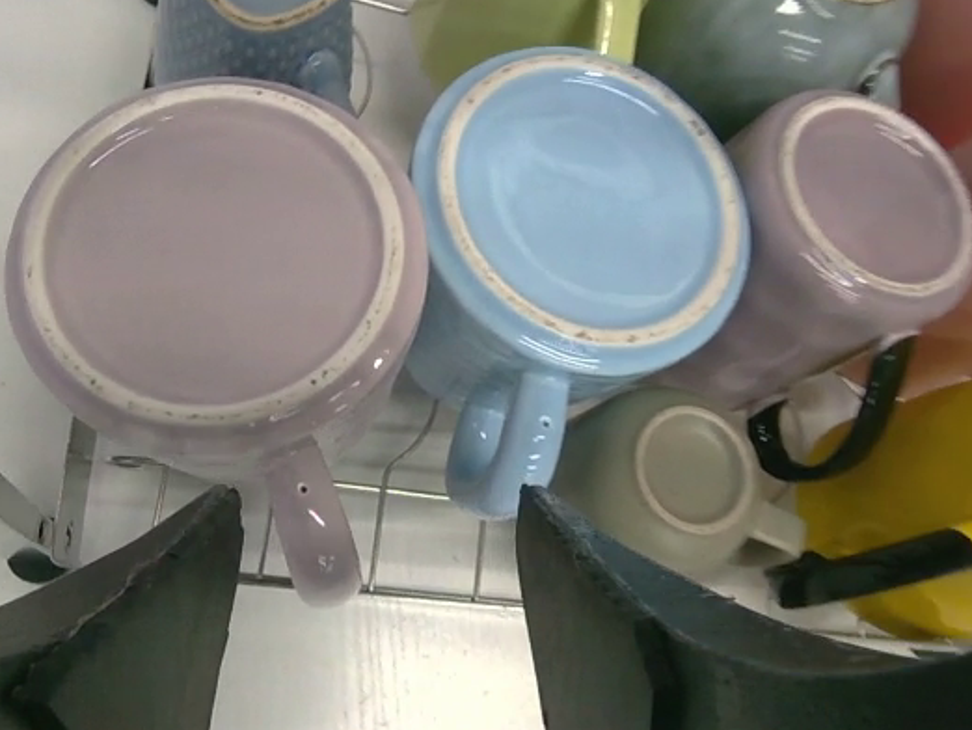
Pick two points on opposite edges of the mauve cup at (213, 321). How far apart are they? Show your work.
Physical size ≈ 9.3 cm
Endpoints: (6, 275), (401, 364)
Size in the image = √((401 - 6)² + (364 - 275)²) = 405 px
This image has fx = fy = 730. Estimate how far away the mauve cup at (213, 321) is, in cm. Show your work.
Distance from the camera = focal length × physical size / size in the image = 730 × 9.3 / 405 = 16.8 cm
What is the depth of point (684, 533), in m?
0.21
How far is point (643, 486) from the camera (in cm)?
21.4
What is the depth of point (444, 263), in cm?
18.6
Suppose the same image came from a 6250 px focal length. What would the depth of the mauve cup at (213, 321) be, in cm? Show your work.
Distance from the camera = focal length × physical size / size in the image = 6250 × 9.3 / 405 = 143.5 cm
